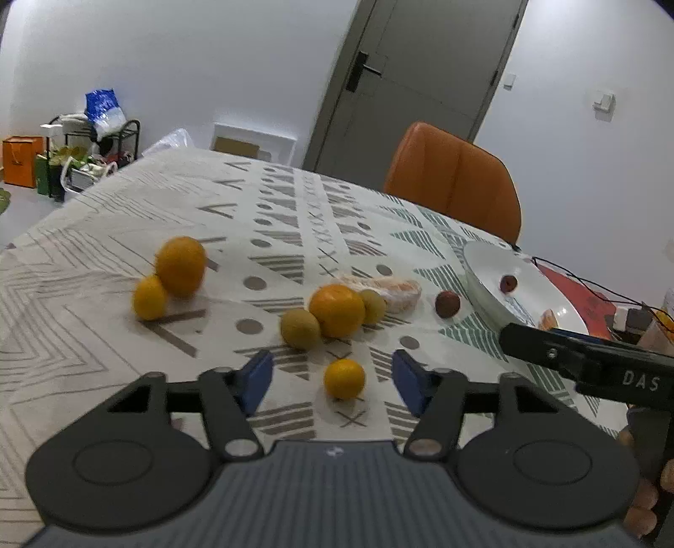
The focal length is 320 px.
depth at the spot at pixel (x=436, y=71): 1.362 metres
Euclidean the spot at pixel (x=557, y=224)–the spot at pixel (x=538, y=410): 1.242 metres
far object the spot at pixel (x=107, y=141) vs the spot at pixel (x=538, y=410): The spot at pixel (x=107, y=141)
est. distance the spot at pixel (x=107, y=141) to the spot at pixel (x=366, y=94): 1.470 metres
distance from camera to the spot at pixel (x=565, y=149): 0.933 metres
